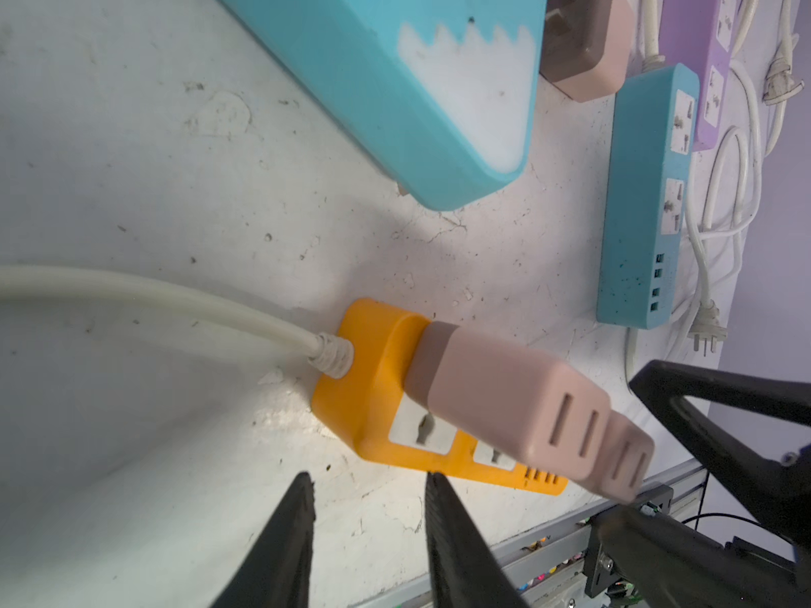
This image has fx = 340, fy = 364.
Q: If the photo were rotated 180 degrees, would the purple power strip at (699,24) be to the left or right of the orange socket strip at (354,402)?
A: left
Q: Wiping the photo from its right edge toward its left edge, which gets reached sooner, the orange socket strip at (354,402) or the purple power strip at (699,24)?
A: the purple power strip
